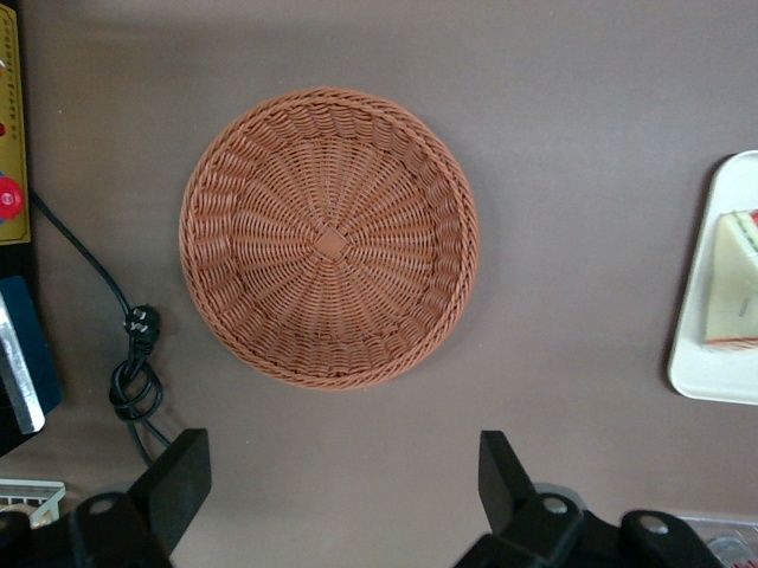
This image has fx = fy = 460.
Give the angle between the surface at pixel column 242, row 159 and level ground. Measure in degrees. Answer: 51
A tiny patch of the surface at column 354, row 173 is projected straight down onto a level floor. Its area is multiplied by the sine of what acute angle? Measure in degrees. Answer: 87
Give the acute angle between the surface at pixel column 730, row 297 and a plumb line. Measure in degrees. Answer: 62
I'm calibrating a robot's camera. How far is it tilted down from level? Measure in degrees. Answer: 79
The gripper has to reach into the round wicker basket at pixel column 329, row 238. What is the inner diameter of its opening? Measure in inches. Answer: 11
